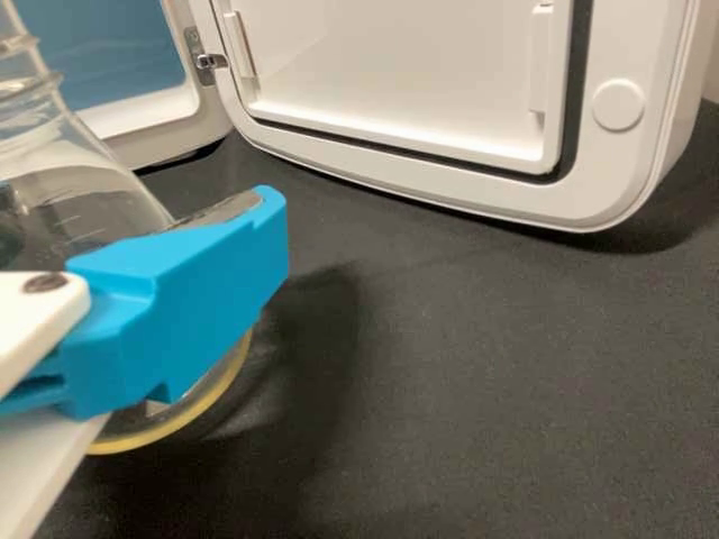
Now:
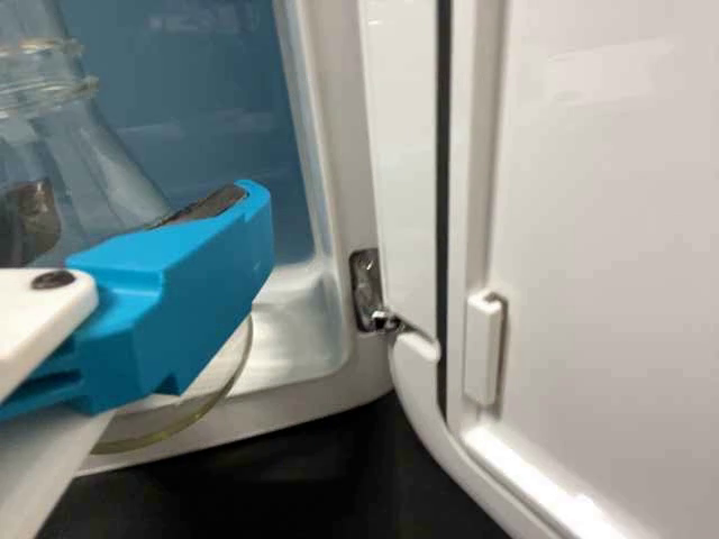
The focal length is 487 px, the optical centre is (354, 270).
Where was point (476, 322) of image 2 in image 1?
[229, 26]
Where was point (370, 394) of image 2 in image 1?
[220, 132]
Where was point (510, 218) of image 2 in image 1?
out of view
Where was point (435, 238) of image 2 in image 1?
out of view
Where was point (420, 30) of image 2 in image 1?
out of view
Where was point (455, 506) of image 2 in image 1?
[260, 157]
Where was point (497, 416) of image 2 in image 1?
[259, 87]
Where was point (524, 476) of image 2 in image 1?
[272, 110]
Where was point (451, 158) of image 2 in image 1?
out of view
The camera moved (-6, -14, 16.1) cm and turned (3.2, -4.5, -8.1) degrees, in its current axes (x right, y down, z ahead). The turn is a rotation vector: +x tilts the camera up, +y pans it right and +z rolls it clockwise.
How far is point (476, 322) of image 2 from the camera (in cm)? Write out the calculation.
In image 1: (229, 26)
Lens distortion: small
Without the rotation = (229, 26) rotated by (-3.2, 4.5, 8.1) degrees = (304, 50)
Parallax in y = 50 - 322 = -272 px
Pixels from centre = 50 - 270 = -220 px
Depth = (focal length · move down - pixels from centre · move ahead) / parallax = (487 · (-14) - (-220) · 16.1) / (-272) = (-6818 - (-3542)) / (-272) = -3276 / (-272) = 12.0 cm
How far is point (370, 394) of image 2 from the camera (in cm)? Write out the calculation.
In image 1: (220, 132)
Lens distortion: small
Without the rotation = (220, 132) rotated by (-3.2, 4.5, 8.1) degrees = (280, 149)
Parallax in y = 149 - 394 = -245 px
Pixels from centre = 149 - 270 = -121 px
Depth = (focal length · move down - pixels from centre · move ahead) / parallax = (487 · (-14) - (-121) · 16.1) / (-245) = (-6818 - (-1948.1)) / (-245) = -4869.9 / (-245) = 19.9 cm
